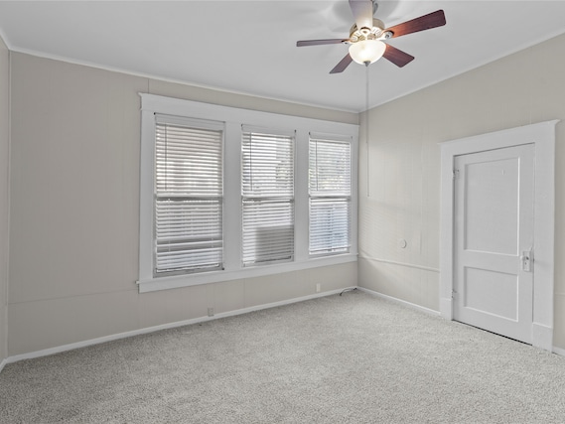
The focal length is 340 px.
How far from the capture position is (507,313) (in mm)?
3425

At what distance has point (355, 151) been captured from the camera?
17.2 feet

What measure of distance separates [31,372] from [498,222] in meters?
4.58

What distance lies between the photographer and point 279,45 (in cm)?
310

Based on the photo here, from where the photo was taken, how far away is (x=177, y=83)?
3876 millimetres

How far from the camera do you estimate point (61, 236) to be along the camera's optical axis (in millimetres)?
3277

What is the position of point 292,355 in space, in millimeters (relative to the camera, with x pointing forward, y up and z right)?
(3111, -1325, 92)

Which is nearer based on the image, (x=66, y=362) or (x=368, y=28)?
(x=368, y=28)

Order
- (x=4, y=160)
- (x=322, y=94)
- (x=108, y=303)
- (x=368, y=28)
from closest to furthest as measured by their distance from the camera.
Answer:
(x=368, y=28) < (x=4, y=160) < (x=108, y=303) < (x=322, y=94)

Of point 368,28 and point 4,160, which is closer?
point 368,28

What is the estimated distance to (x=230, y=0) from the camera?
243 cm

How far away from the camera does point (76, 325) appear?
3.36 metres

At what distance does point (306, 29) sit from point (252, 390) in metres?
2.92

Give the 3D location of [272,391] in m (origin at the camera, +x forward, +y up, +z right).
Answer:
(2.53, -1.34, -0.07)

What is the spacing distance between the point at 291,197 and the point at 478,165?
2.28 meters

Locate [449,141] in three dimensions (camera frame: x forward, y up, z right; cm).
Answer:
(392, 82, 195)

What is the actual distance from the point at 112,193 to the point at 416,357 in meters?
3.37

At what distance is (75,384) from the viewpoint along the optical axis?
266cm

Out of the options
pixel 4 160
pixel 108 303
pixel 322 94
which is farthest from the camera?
pixel 322 94

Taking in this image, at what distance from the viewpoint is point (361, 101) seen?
15.6ft

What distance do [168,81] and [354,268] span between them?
3685 mm

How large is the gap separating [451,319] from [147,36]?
169 inches

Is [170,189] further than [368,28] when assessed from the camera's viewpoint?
Yes
